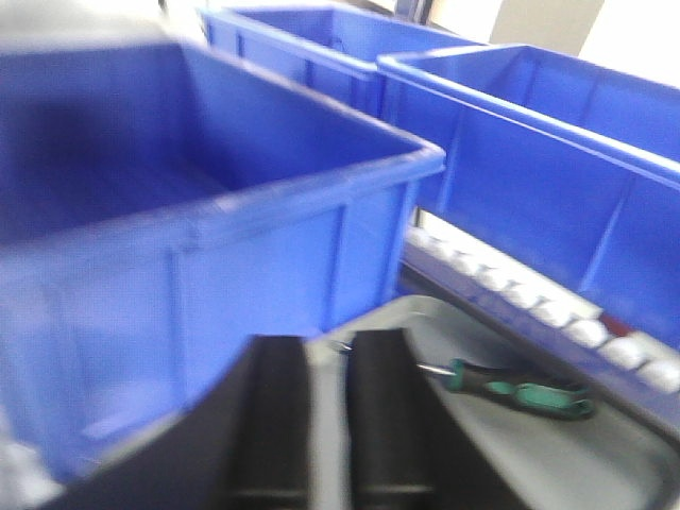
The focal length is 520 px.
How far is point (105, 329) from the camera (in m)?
0.309
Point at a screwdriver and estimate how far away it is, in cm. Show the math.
Pixel: (527, 392)
Opposite edges: (502, 404), (510, 369)
Apparent size = √((510 - 502)² + (404 - 369)²) = 36 px
Actual size ≈ 2.8 cm
Depth = focal length · actual size / apparent size = 520 · 2.8 / 36 = 40.4 cm
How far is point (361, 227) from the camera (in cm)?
42.8
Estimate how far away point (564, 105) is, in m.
0.813
